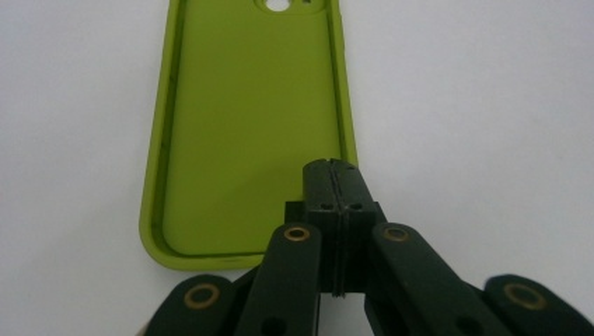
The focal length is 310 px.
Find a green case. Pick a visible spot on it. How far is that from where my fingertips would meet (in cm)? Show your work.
Where the fingertips would meet: pixel (323, 188), depth ≈ 11.4 cm
Green case: pixel (252, 111), depth ≈ 12.9 cm
Ahead = object depth - fingertip depth = 12.9 - 11.4 = 1.5 cm
Right of the fingertips ≈ -2.8 cm
Down from the fingertips ≈ -3.2 cm
Distance = √(ahead² + right² + down²) = √(1.5² + (-2.8)² + (-3.2)²) = 4.5 cm
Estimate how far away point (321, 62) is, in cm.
14.0
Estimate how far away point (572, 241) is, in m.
0.12
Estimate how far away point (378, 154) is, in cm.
12.6
